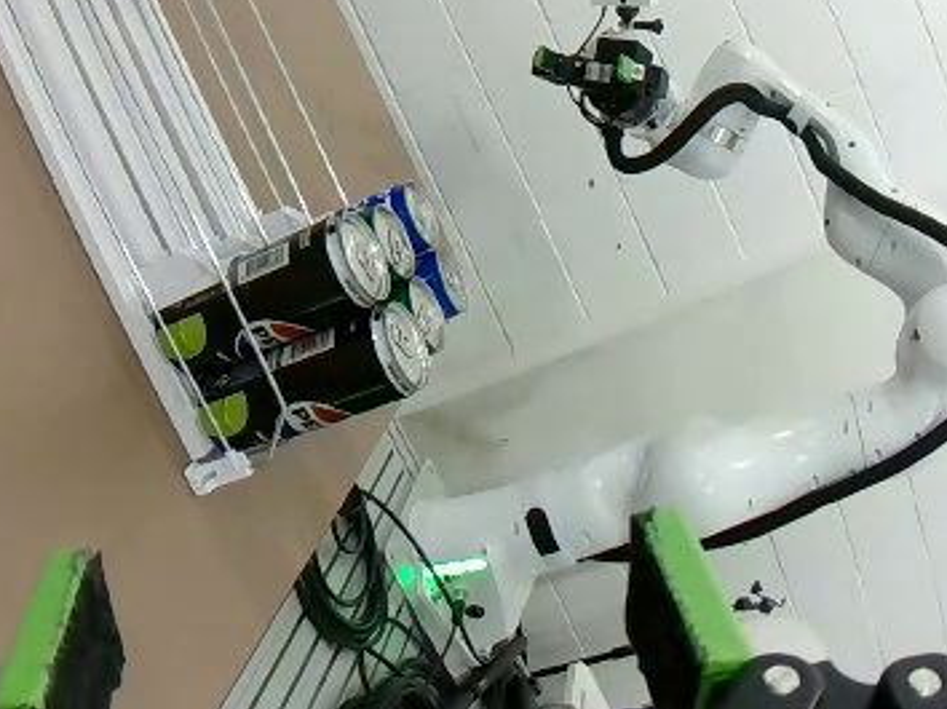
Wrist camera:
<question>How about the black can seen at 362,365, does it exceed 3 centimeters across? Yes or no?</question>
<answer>yes</answer>
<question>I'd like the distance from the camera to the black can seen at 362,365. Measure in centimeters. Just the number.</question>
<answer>52.9</answer>
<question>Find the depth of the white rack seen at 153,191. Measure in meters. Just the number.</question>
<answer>0.626</answer>
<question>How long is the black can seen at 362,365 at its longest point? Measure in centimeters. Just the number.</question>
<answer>14.0</answer>
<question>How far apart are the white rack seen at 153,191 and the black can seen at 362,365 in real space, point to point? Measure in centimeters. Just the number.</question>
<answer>19.9</answer>
